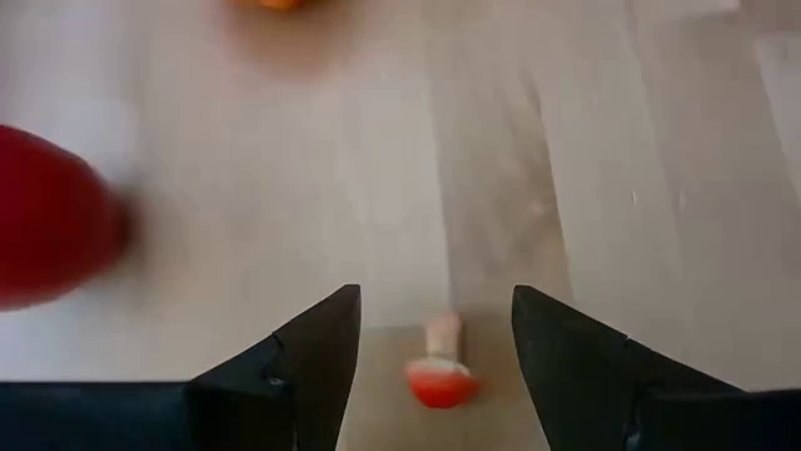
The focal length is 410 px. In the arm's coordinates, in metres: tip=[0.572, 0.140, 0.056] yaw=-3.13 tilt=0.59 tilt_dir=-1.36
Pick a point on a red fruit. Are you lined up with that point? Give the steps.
Red fruit: pixel (36, 214)
Where the gripper would land: (449, 308)
Offset right in the image ≈ -0.141 m
Offset up in the image ≈ 0.032 m
Image right, in the arm's axes = (cos(yaw), sin(yaw)) = (cos(-3.13), sin(-3.13)) = (-1.000, -0.012)
Image up, in the arm's axes = (-sin(yaw), cos(yaw)) = (0.012, -1.000)
Move = offset right * image right + offset up * image up = -0.141 * (-1.000, -0.012) + 0.032 * (0.012, -1.000) = (0.141, -0.030) m
Goal = tip + move = (0.572, 0.140) + (0.141, -0.030) = (0.713, 0.110) m
Distance to move = sqrt(0.141^2 + (-0.030)^2) = 0.144 m
Lined up (within 0.02 m)? 0.144 >= 0.02, so no
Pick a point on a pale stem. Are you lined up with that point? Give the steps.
Pale stem: pixel (443, 338)
Where the gripper would land: (449, 308)
Offset right in the image ≈ -0.003 m
Offset up in the image ≈ -0.012 m
Image right, in the arm's axes = (cos(yaw), sin(yaw)) = (cos(-3.13), sin(-3.13)) = (-1.000, -0.012)
Image up, in the arm's axes = (-sin(yaw), cos(yaw)) = (0.012, -1.000)
Move = offset right * image right + offset up * image up = -0.003 * (-1.000, -0.012) + (-0.012) * (0.012, -1.000) = (0.003, 0.012) m
Goal = tip + move = (0.572, 0.140) + (0.003, 0.012) = (0.575, 0.152) m
Distance to move = sqrt(0.003^2 + 0.012^2) = 0.012 m
Lined up (within 0.02 m)? 0.012 < 0.02, so yes
